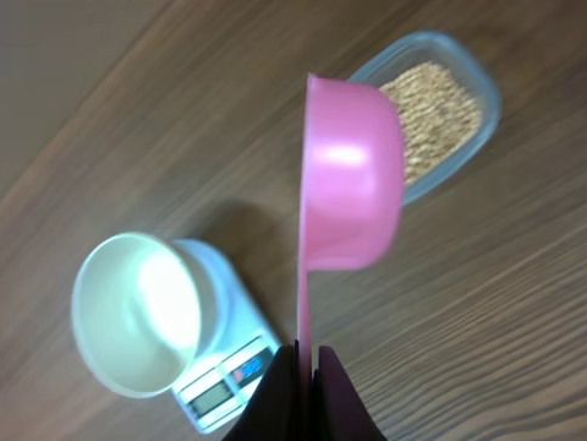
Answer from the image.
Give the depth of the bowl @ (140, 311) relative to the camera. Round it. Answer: I'd say 48 cm.
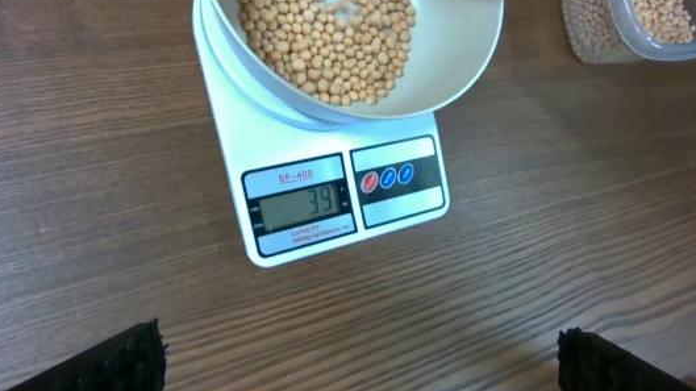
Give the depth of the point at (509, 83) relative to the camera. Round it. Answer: I'd say 37 cm.
